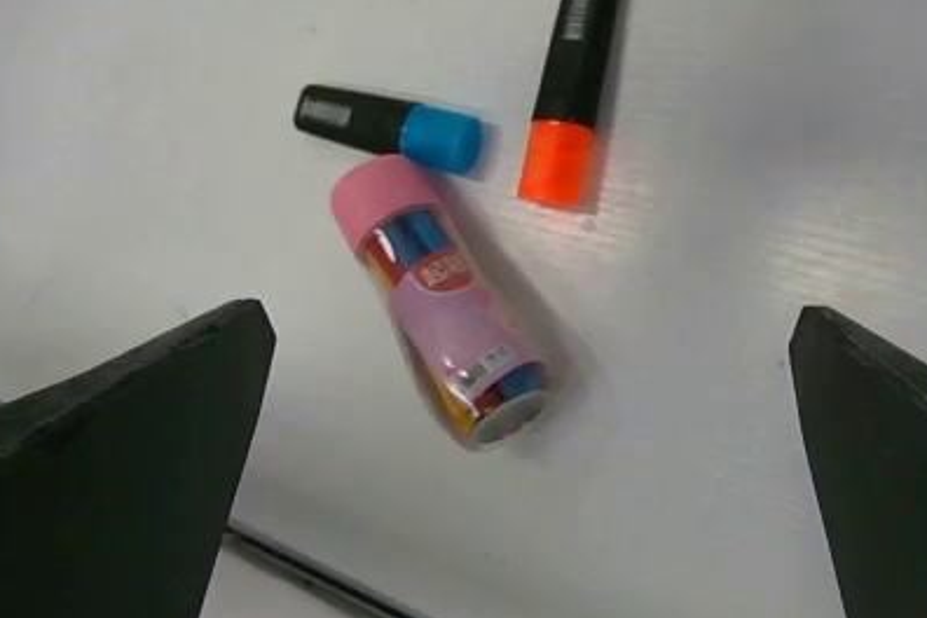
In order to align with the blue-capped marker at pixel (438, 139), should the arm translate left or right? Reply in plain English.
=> To reach the blue-capped marker at pixel (438, 139), the hand has to go left.
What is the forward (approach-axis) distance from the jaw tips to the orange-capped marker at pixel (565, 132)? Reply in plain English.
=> Along where the gripper points, the separation between its tips and the orange-capped marker at pixel (565, 132) is 17.6 centimetres.
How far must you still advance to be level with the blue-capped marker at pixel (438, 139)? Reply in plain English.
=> The gripper's remaining advance to be level with the blue-capped marker at pixel (438, 139) is 19.3 centimetres.
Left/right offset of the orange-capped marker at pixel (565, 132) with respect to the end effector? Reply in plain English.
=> Measured left/right from the fingertips, the orange-capped marker at pixel (565, 132) sits 0.6 centimetres right.
